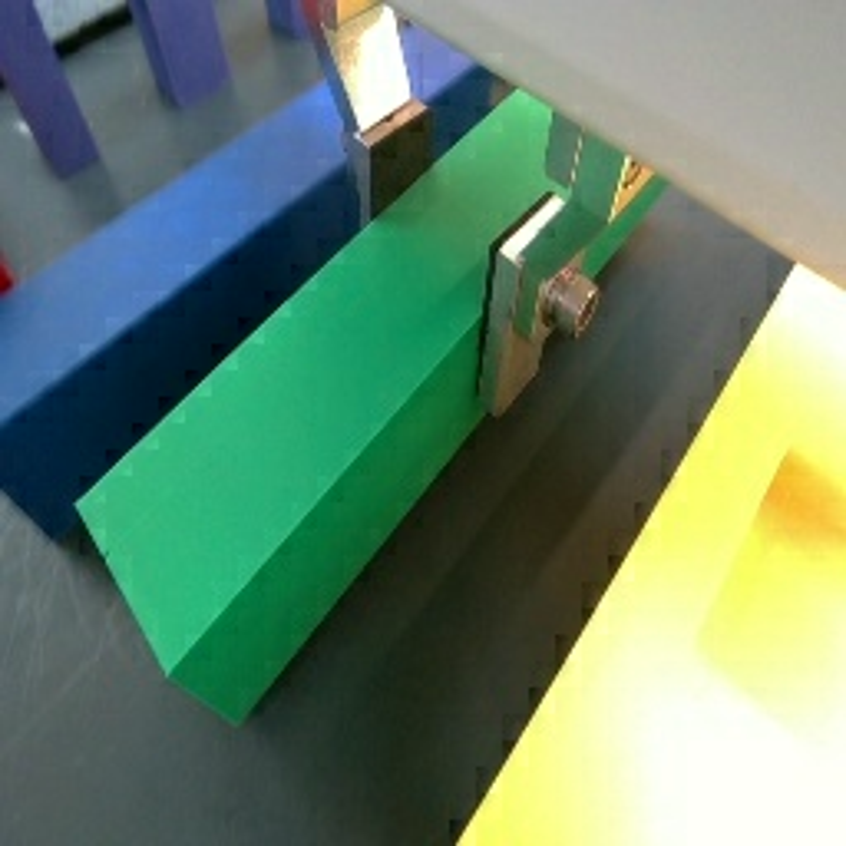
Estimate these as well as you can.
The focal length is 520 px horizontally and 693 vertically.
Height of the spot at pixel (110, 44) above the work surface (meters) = 0.000
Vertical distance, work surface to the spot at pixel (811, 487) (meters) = 0.049
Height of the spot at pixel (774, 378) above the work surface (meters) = 0.053
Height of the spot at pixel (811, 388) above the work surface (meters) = 0.052
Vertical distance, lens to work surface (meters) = 0.136
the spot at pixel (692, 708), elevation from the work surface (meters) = 0.053
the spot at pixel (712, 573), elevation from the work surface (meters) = 0.053
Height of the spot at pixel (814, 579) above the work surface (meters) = 0.043
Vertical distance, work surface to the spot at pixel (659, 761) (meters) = 0.053
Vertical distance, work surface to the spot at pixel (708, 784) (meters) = 0.053
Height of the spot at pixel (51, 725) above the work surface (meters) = 0.000
